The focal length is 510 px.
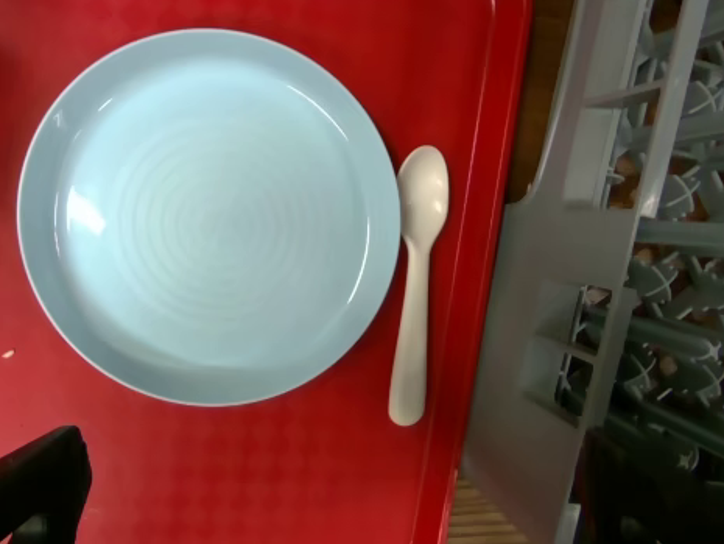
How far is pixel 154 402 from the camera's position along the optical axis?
270 millimetres

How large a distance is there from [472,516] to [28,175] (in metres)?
0.317

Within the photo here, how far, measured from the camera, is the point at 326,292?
11.05 inches

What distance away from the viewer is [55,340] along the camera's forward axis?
0.838 feet

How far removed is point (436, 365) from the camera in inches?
11.87

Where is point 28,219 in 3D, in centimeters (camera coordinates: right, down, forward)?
(-15.9, -2.5, 23.2)

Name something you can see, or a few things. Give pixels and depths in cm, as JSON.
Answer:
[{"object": "pale blue plate", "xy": [209, 215], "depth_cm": 26.3}, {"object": "white spoon", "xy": [418, 289], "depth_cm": 28.5}]

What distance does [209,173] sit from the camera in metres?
0.260

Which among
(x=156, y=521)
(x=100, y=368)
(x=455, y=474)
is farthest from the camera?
(x=455, y=474)

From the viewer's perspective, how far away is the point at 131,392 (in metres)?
0.267

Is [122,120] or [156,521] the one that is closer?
[122,120]

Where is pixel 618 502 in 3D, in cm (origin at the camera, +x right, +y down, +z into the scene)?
(4.2, 3.8, 8.4)

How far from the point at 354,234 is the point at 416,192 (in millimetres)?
41

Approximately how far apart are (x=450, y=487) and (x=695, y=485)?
25.7cm

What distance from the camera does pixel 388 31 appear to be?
27.6 centimetres

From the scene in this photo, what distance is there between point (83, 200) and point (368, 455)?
212 mm

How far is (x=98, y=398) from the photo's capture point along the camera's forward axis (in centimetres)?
26.4

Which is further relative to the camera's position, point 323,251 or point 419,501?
point 419,501
